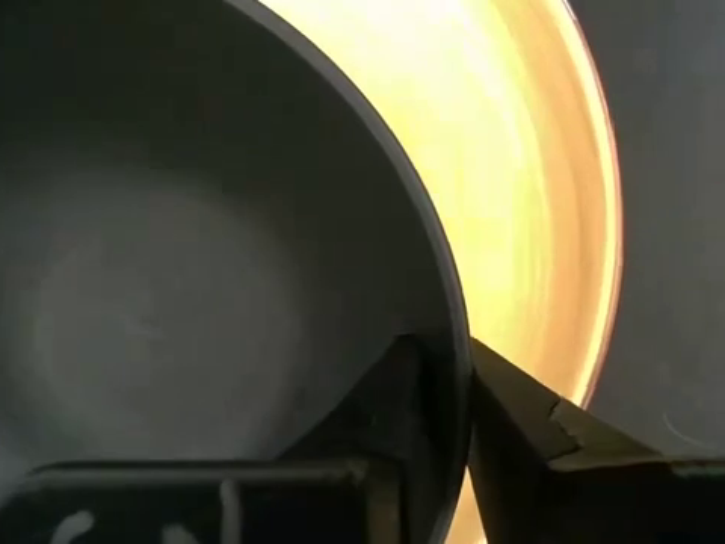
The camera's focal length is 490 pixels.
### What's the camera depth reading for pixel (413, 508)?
8.5 cm

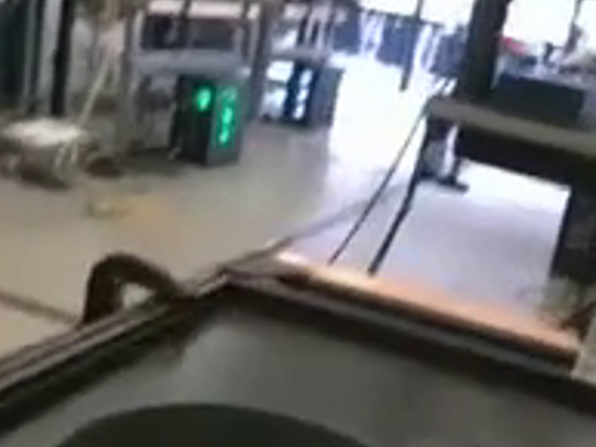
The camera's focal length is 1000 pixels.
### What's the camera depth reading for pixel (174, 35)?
525.5 cm

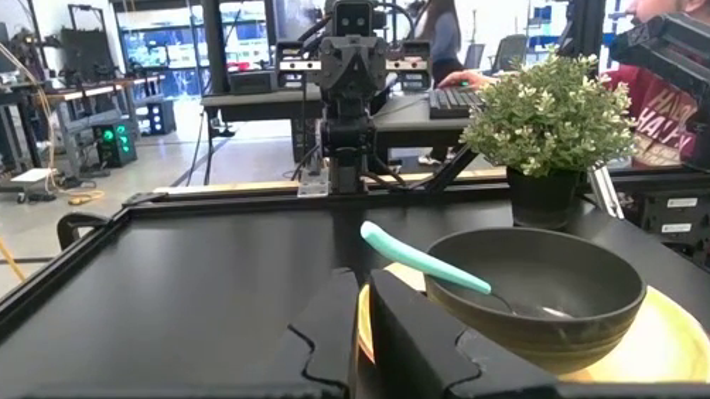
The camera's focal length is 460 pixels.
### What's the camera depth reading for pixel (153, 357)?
38.9 cm

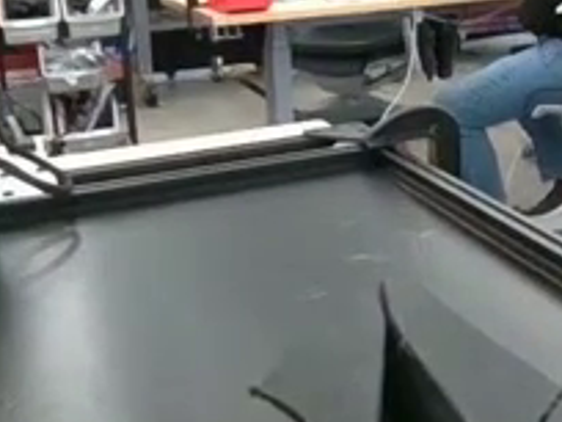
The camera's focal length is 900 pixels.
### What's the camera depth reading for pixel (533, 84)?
234.0 cm

